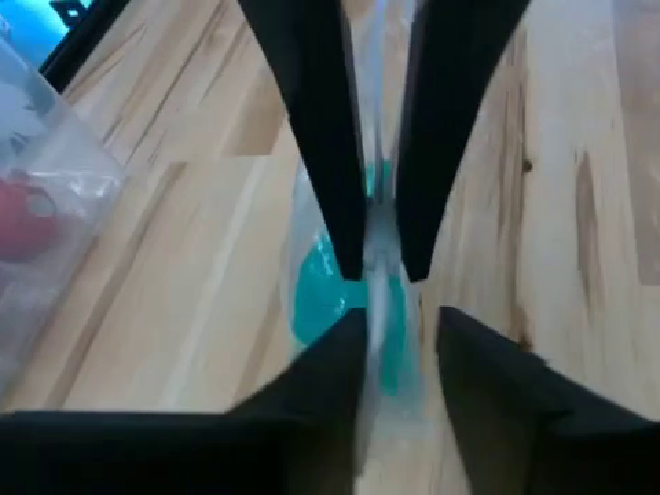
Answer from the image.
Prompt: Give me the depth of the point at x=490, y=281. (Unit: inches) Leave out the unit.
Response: 8.8

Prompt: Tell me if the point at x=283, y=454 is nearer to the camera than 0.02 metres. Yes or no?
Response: no

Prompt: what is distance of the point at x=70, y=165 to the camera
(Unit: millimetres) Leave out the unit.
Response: 316

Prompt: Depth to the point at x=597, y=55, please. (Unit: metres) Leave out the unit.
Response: 0.283

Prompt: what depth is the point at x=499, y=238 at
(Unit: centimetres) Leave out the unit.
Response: 23.4

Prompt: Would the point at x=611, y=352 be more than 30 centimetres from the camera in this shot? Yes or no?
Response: no

